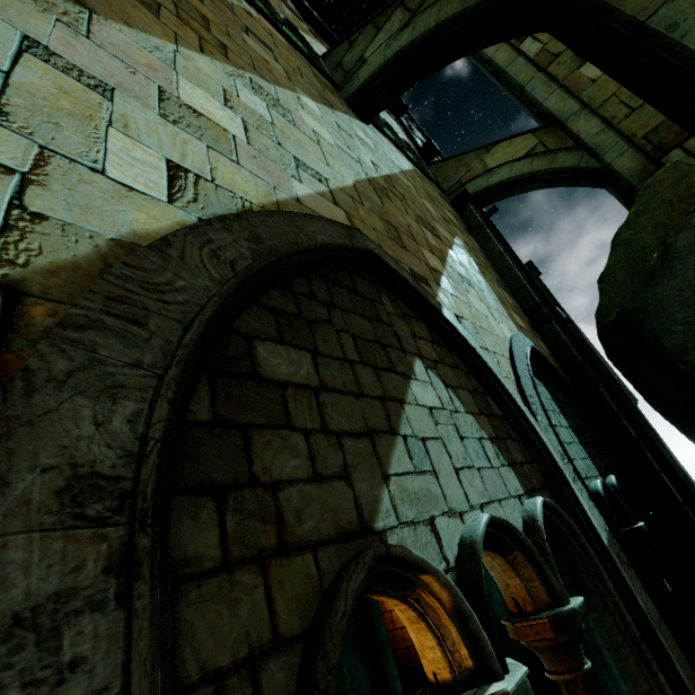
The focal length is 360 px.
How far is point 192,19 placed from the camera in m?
3.48

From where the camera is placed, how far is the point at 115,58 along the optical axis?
7.01 feet

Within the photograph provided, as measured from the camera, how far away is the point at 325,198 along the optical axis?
329 centimetres

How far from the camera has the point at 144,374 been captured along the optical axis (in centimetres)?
110

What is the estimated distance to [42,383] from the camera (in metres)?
0.91

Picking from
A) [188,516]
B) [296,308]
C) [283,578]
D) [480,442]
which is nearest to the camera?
[188,516]

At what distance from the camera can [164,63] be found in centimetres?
254

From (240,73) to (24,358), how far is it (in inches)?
149

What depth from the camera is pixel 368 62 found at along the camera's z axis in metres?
6.79

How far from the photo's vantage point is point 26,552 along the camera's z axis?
28.6 inches

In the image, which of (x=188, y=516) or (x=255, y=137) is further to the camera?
(x=255, y=137)

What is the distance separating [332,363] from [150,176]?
1.29 meters

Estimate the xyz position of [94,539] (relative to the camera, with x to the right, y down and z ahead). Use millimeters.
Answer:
(-563, 428, 804)

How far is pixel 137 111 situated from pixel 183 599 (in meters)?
2.32

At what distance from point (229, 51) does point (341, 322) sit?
341cm

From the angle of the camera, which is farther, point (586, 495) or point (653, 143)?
point (653, 143)

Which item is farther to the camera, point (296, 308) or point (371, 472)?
point (296, 308)

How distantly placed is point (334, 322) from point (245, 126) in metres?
1.88

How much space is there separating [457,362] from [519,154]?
8.22 m

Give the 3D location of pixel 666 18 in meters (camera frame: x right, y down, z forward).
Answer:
(3.03, -3.13, 3.43)

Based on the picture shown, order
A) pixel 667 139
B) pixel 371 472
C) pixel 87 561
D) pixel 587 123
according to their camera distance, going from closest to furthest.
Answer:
pixel 87 561, pixel 371 472, pixel 667 139, pixel 587 123

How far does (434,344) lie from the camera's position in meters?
3.28

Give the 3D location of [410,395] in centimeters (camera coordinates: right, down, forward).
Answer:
(43, 33, 245)
